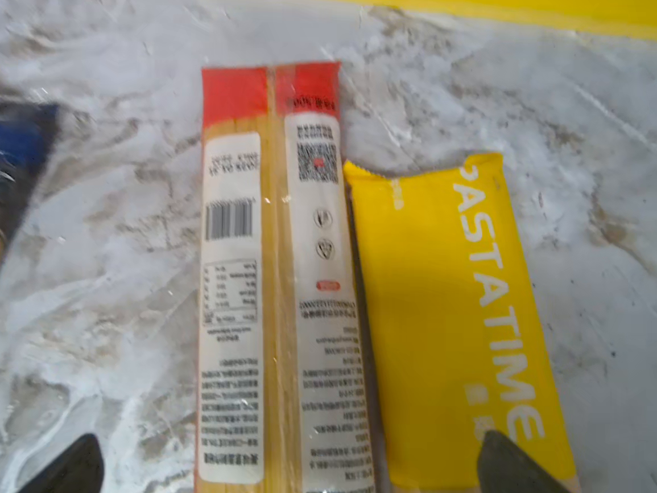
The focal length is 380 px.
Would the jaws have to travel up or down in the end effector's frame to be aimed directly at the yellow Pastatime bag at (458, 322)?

Down

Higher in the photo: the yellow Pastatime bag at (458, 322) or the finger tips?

The yellow Pastatime bag at (458, 322)

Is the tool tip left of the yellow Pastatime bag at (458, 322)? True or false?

True

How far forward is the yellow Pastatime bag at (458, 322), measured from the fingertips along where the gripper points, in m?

0.082 metres

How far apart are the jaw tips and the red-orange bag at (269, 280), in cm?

10.1 centimetres

